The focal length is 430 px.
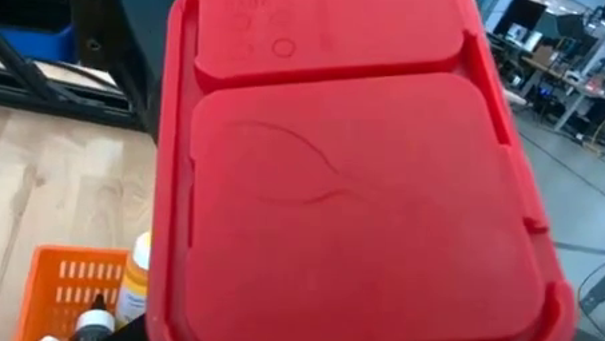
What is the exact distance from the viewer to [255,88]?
61 millimetres

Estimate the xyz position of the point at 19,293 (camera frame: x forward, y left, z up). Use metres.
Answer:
(0.336, 0.233, -0.101)

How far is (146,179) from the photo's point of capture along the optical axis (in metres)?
0.53

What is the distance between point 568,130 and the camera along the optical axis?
531.2 centimetres

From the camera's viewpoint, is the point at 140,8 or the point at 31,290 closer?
the point at 140,8

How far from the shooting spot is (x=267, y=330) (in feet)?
0.15

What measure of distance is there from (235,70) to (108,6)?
0.09 m

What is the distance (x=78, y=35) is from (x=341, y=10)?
0.371 ft

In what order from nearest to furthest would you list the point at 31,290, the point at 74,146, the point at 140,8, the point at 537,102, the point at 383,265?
the point at 383,265
the point at 140,8
the point at 31,290
the point at 74,146
the point at 537,102

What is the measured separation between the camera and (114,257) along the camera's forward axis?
337 millimetres

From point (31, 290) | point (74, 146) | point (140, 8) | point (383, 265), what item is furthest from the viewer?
point (74, 146)

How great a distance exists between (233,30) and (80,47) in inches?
4.16

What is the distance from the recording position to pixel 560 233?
3163 millimetres

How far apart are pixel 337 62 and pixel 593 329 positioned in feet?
9.53

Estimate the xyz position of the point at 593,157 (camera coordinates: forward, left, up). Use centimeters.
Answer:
(528.6, -343.7, 15.1)

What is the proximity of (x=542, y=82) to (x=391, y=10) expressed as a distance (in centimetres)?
592.8

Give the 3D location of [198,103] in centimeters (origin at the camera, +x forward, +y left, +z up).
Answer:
(6.1, 1.5, 0.9)

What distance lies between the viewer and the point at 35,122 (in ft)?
1.76

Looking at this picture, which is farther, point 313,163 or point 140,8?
point 140,8

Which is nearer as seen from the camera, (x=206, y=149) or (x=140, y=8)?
(x=206, y=149)

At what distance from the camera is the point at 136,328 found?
63mm

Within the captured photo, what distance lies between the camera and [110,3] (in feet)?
0.43

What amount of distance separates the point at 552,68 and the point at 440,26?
5.90 meters
